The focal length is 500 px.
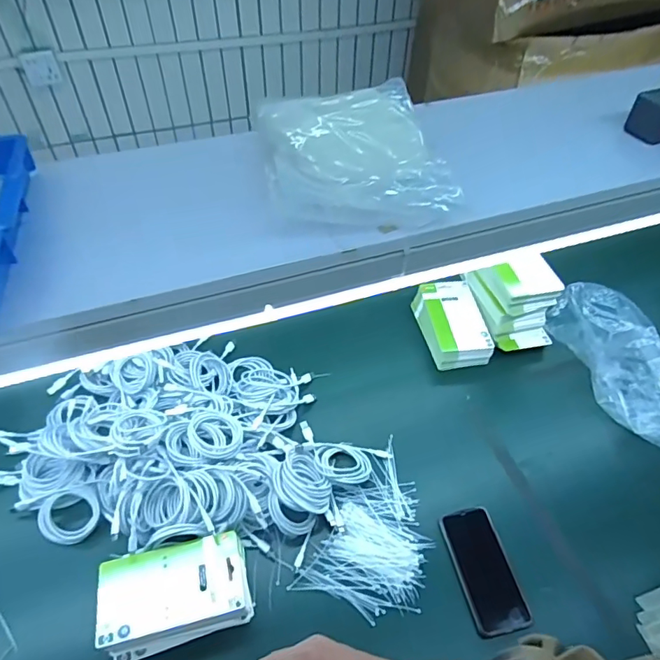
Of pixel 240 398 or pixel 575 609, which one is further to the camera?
pixel 240 398

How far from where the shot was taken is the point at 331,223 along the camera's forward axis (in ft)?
1.708

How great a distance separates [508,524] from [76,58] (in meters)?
1.508

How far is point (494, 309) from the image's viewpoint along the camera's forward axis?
0.932 m

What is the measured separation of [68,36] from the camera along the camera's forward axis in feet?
4.270

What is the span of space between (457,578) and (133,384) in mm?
595

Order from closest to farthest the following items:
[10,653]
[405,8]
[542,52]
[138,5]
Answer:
1. [10,653]
2. [405,8]
3. [542,52]
4. [138,5]

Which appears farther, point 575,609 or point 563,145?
point 563,145

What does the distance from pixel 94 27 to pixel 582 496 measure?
61.67 inches

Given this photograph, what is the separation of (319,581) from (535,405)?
1.698 feet

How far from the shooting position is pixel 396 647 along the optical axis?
2.143 feet

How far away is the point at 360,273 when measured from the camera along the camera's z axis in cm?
55.2

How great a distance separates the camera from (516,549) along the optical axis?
721 mm

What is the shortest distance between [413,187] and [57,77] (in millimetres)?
1281

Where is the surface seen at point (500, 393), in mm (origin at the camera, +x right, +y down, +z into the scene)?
(338, 125, 987)

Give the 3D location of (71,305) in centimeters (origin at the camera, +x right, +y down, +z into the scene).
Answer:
(-24.9, -2.3, 48.1)

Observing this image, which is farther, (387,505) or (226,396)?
(226,396)

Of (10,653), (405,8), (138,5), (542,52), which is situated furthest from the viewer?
(138,5)

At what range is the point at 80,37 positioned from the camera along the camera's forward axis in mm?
1313

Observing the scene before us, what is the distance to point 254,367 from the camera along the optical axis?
36.52 inches

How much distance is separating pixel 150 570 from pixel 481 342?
0.646 meters

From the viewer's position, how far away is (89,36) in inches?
52.10

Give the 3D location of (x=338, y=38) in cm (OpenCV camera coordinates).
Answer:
(1.4, -46.0, 79.0)
